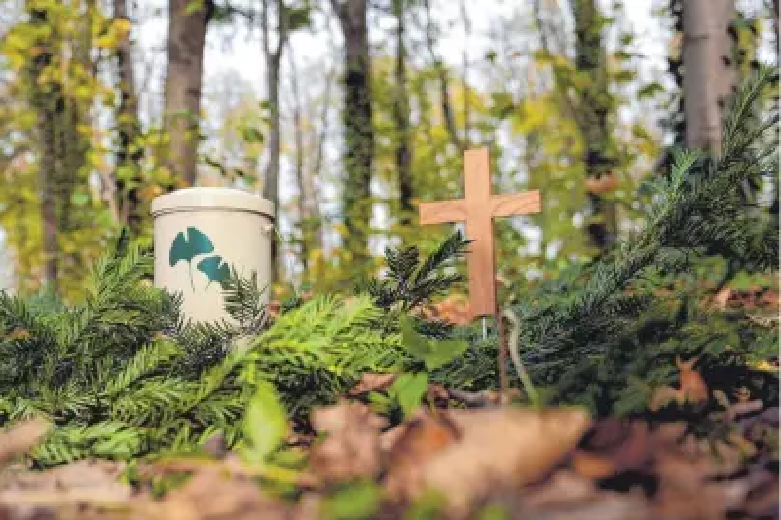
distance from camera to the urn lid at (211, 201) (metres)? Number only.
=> 1.765
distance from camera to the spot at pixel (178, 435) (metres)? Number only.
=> 1.203
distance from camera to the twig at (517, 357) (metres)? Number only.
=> 1.130
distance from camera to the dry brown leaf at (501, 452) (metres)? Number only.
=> 0.913
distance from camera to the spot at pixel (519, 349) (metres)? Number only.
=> 1.402
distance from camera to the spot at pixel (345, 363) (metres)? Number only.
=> 1.318
